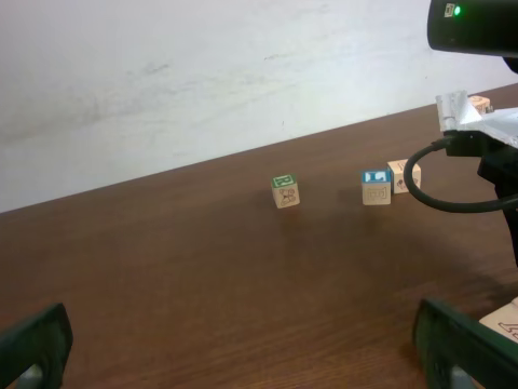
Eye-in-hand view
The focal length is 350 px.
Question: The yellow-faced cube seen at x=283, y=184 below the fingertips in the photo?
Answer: no

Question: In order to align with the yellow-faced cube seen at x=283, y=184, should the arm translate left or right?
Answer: right

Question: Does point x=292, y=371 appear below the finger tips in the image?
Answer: yes

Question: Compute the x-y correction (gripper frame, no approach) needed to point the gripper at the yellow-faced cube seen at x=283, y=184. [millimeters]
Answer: right: 48 / down: 110

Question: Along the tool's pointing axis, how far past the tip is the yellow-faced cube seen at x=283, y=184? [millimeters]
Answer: 333

